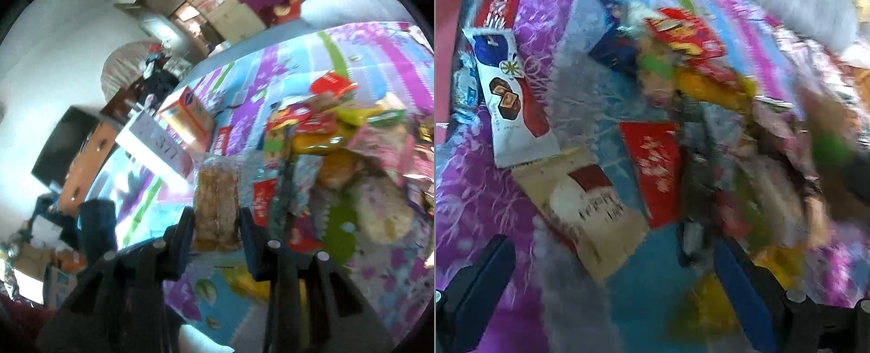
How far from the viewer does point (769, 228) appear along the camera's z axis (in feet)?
0.866

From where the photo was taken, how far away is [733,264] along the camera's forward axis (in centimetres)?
9.3

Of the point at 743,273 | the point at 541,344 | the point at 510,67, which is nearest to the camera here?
the point at 743,273

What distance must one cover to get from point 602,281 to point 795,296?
10.5cm

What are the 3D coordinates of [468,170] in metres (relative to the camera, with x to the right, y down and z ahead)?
(-0.094, -0.002, 0.122)

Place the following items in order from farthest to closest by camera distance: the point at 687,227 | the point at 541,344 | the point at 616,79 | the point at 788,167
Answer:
the point at 788,167
the point at 616,79
the point at 687,227
the point at 541,344

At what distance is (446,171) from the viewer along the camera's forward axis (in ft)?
0.370

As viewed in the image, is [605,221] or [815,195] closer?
[605,221]

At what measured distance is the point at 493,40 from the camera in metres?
0.148

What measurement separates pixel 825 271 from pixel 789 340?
0.325 metres

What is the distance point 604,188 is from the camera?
175mm

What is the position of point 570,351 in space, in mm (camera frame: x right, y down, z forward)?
(-38, 89, 118)

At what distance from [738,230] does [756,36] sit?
0.568m

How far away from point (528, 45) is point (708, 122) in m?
0.159

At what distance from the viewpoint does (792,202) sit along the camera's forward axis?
0.950 ft

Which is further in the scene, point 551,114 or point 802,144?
point 802,144

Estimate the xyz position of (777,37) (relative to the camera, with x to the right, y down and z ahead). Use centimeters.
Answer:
(38.9, -40.6, 71.8)

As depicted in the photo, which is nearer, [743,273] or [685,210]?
[743,273]

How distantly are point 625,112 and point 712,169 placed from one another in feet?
0.271

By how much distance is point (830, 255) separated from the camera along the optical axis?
332 mm

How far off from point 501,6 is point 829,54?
940 millimetres

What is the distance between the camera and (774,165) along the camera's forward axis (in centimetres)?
29.4

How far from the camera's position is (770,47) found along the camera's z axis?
0.629 m
